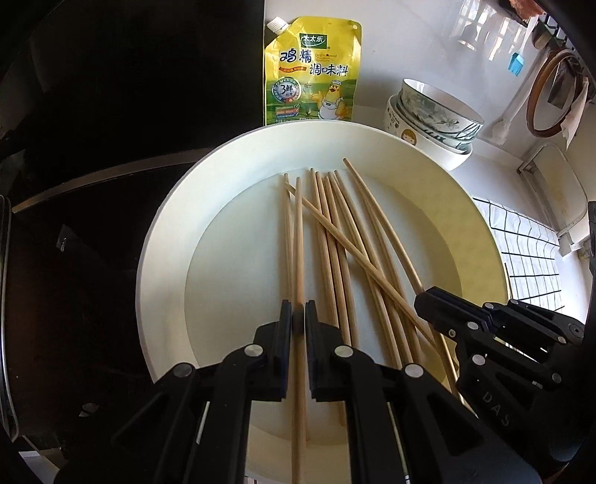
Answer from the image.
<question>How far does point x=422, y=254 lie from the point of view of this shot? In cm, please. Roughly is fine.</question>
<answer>Depth: 20 centimeters.</answer>
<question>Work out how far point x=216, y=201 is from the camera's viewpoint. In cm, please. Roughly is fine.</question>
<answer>Close to 19 centimeters.</answer>
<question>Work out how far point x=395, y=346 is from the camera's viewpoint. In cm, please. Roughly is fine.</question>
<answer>Roughly 16 centimeters from the viewpoint.</answer>
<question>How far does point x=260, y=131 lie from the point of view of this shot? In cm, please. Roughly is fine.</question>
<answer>I'd estimate 17 centimeters.</answer>
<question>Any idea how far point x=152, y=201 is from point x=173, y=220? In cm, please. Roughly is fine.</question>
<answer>It's about 12 centimeters.</answer>
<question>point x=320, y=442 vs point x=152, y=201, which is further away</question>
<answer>My answer is point x=152, y=201.</answer>
